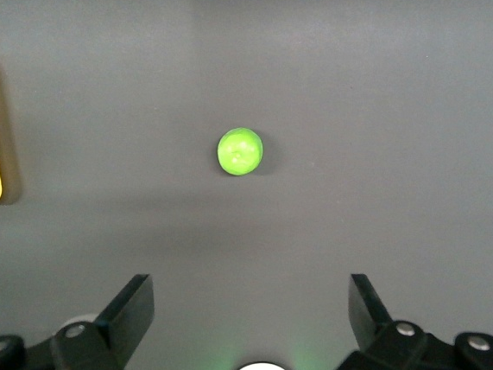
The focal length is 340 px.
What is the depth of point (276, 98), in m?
0.574
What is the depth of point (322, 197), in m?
0.614
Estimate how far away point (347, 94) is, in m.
0.572
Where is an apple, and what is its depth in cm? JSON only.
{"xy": [240, 152], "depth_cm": 52.7}
